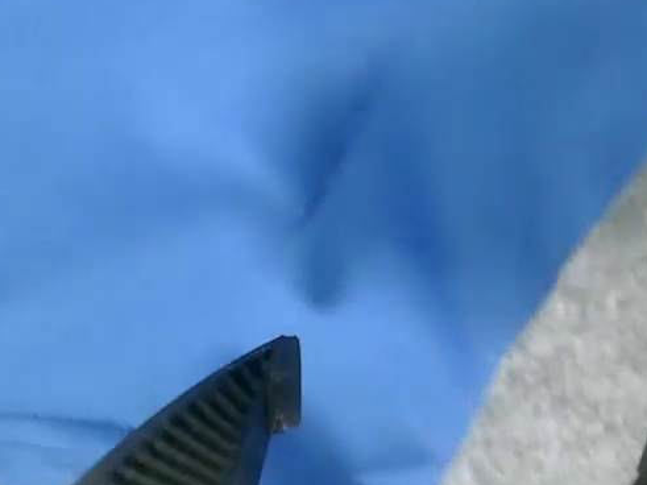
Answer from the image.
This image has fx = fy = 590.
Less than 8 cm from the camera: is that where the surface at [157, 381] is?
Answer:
Nope
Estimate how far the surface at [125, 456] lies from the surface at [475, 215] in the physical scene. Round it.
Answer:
9 cm
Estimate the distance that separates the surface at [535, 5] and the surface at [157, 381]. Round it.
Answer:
13 cm
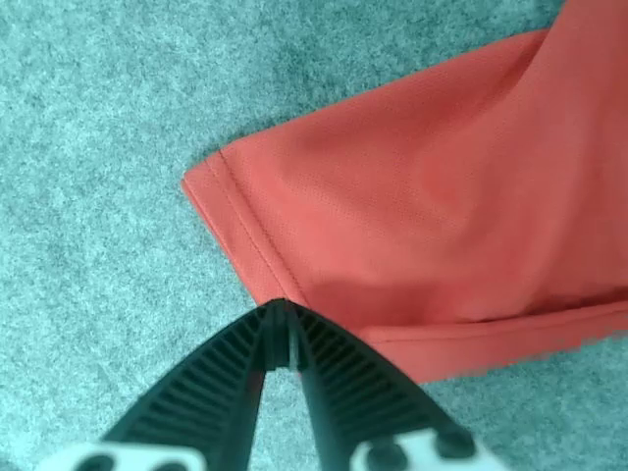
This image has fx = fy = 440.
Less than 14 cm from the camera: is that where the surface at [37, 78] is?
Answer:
Nope
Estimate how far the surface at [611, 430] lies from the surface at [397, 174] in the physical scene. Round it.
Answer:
17 cm
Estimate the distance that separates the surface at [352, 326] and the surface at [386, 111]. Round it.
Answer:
9 cm
